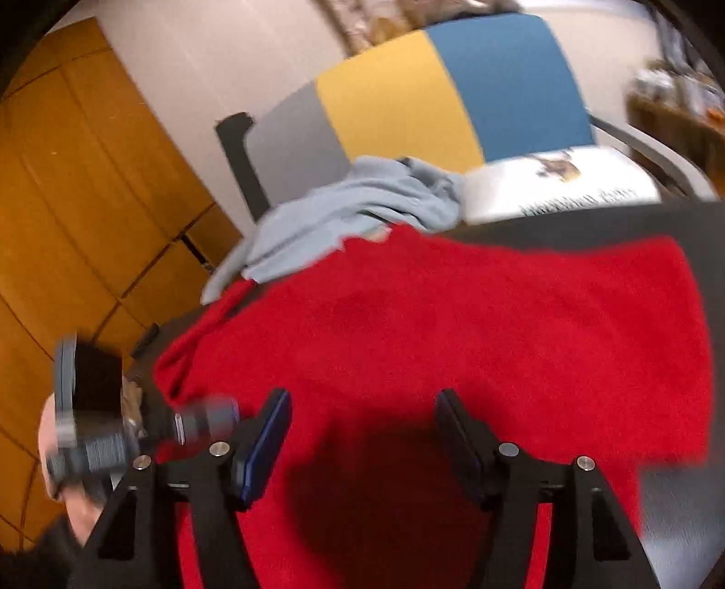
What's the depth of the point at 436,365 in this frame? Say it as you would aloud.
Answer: eighteen centimetres
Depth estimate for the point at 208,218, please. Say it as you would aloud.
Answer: one hundred thirty-two centimetres
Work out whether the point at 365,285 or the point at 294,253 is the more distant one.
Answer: the point at 294,253
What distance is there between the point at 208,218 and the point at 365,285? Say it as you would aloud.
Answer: one hundred thirty-eight centimetres
